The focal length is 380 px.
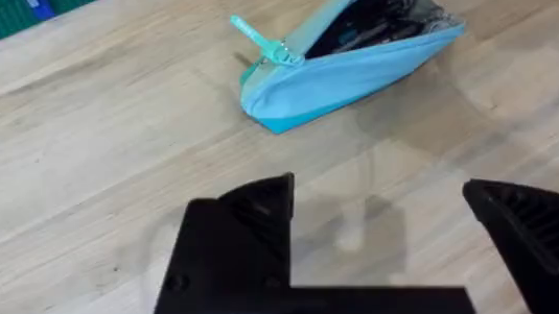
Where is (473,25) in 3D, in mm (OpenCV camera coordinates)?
(237, -161, 455)

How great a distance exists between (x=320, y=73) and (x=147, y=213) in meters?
0.219

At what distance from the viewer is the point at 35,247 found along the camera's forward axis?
373mm

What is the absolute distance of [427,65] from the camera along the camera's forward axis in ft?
1.446

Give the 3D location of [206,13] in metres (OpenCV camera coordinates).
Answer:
(-0.082, -0.162, 0.429)

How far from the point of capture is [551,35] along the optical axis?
461mm

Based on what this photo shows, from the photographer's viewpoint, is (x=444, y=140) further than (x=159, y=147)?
Yes

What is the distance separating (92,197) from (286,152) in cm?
20.0

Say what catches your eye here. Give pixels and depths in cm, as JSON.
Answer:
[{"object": "light blue pencil pouch", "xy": [354, 62], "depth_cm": 33.6}, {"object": "wood-grain counter", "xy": [99, 161], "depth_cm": 39.2}]

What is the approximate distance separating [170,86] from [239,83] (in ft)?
0.240

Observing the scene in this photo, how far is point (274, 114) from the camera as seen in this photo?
1.251 feet

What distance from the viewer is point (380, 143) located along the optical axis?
1.377ft

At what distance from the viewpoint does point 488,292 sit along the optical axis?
400mm

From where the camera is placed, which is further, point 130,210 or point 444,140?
point 444,140

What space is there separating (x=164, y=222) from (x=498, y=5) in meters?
0.471

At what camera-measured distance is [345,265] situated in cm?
39.3

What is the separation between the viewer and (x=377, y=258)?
1.305 feet
